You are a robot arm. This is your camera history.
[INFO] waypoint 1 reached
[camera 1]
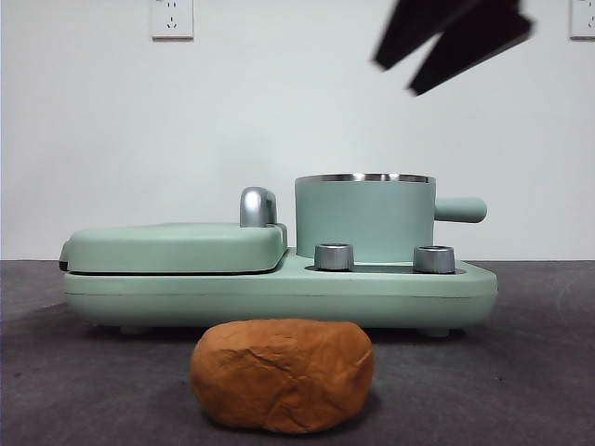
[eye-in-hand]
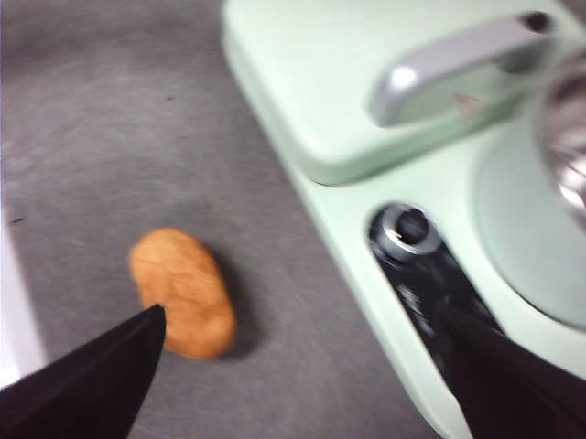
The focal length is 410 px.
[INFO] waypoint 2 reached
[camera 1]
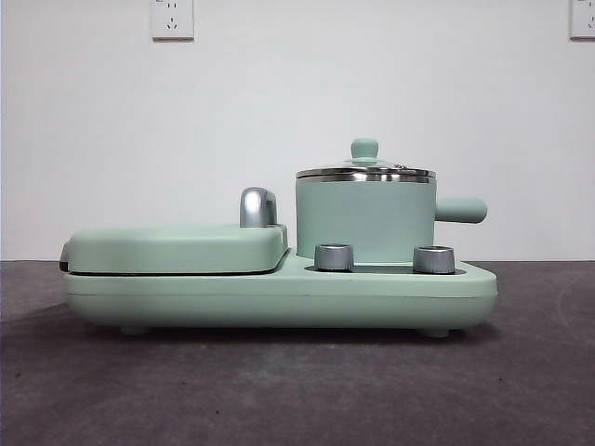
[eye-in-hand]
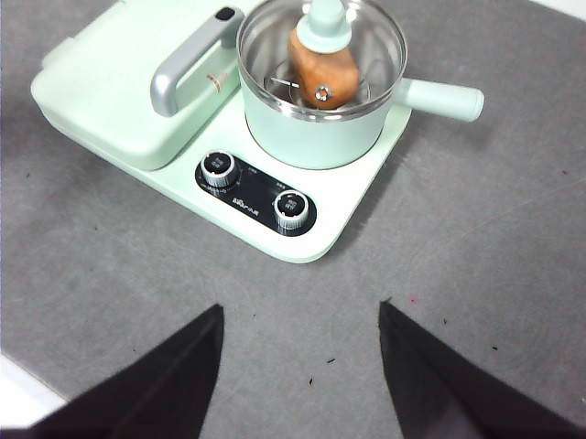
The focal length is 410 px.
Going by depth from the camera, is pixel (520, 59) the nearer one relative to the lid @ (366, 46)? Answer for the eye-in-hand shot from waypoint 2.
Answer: No.
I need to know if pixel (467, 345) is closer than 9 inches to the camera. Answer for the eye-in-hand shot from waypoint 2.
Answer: No.
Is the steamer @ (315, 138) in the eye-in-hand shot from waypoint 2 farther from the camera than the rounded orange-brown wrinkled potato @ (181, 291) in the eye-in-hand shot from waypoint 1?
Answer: Yes.
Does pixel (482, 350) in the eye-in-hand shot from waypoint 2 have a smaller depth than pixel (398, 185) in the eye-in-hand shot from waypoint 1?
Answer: No.
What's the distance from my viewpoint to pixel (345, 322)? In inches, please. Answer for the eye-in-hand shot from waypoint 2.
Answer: Approx. 16.4 inches.
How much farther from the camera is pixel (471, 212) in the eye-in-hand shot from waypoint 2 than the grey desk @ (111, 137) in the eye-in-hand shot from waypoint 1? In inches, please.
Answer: 5.0 inches.
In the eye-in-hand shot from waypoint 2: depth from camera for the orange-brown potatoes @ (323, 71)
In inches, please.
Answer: Approx. 15.0 inches.
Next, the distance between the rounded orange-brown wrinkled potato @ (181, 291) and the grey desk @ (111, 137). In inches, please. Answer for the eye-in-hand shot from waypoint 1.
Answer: Approx. 6.7 inches.
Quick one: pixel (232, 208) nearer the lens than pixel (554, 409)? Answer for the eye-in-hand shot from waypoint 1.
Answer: No.
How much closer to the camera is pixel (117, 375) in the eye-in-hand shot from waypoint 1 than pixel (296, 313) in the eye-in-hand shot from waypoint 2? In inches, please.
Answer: 12.7 inches.
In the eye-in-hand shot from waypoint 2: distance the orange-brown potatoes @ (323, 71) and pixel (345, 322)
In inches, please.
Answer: Approx. 9.6 inches.
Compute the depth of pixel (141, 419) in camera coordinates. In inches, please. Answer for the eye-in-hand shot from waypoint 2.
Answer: Approx. 2.9 inches.
